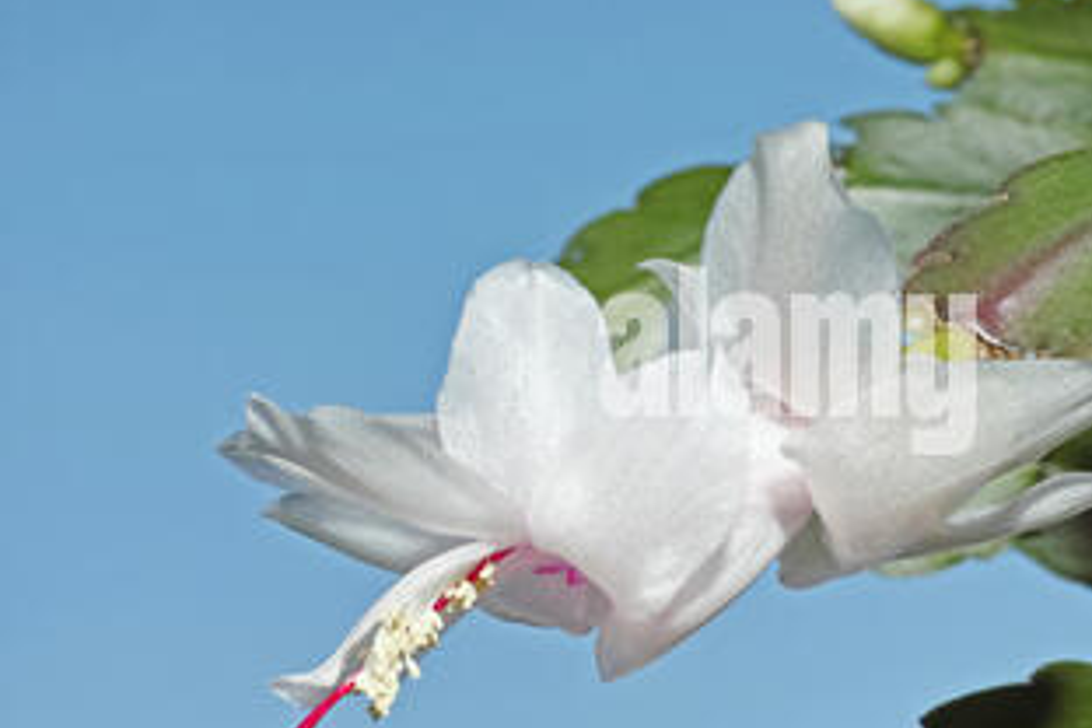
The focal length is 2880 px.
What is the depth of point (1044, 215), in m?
0.254
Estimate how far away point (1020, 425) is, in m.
0.220
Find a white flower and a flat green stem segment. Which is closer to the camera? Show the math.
White flower: pixel (530, 495), depth: about 22.3 cm
Flat green stem segment: pixel (1090, 246), depth: about 25.0 cm
Depths: 22.3 < 25.0
Answer: white flower
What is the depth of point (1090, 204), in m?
0.254
